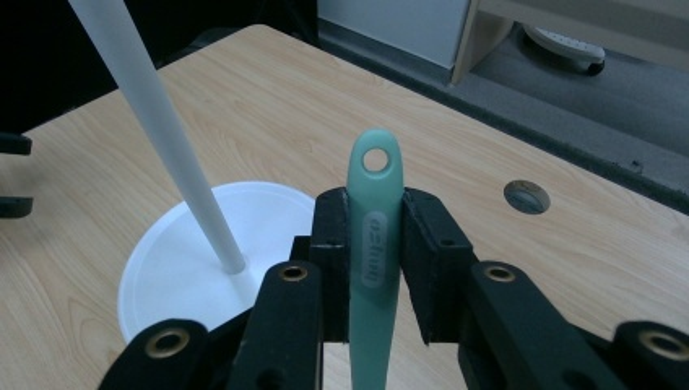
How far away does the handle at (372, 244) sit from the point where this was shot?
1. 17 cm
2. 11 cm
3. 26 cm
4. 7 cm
2
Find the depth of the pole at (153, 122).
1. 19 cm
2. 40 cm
1
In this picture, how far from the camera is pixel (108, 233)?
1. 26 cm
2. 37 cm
2
